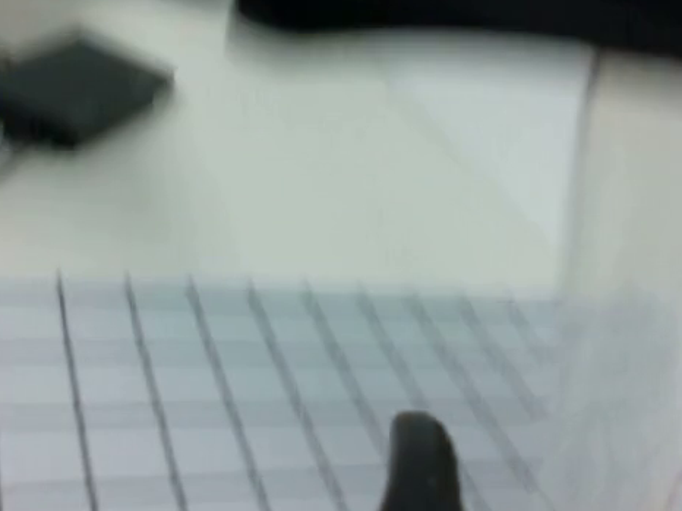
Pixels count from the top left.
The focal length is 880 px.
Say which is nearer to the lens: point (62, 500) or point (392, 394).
point (62, 500)

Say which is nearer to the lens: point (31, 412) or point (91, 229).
point (31, 412)

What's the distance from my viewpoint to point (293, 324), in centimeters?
47.8

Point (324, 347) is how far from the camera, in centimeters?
47.2

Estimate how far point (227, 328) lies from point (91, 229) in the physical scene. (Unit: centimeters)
10.0

